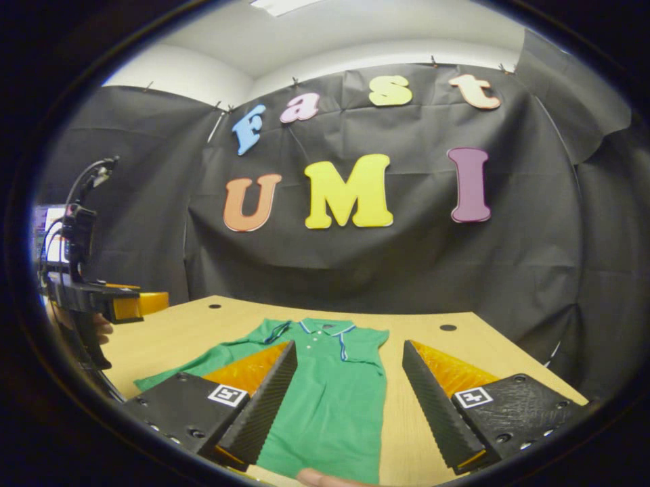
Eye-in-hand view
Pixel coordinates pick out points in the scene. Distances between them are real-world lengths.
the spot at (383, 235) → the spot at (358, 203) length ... 16.6 centimeters.
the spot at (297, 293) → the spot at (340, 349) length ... 41.7 centimeters.
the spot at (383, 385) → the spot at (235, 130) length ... 156.0 centimeters.
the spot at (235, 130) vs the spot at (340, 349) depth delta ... 65.9 centimeters.
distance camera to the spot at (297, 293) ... 86.4 centimeters.
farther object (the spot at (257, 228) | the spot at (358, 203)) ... The spot at (257, 228).
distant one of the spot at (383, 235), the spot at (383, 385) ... The spot at (383, 235).
